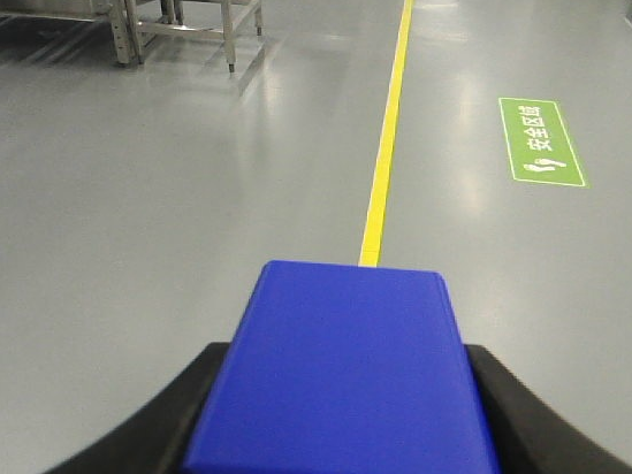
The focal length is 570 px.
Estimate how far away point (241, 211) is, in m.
1.881
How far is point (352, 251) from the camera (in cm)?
173.9
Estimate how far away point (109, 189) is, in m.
1.954
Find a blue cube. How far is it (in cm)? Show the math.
Location: (342, 428)
Edges: (207, 399), (479, 399)
Size in the image = 479 - 207 = 272 px
Real size ≈ 4.4 cm
Depth = focal length · real size / size in the image = 570 · 4.4 / 272 = 9.2 cm
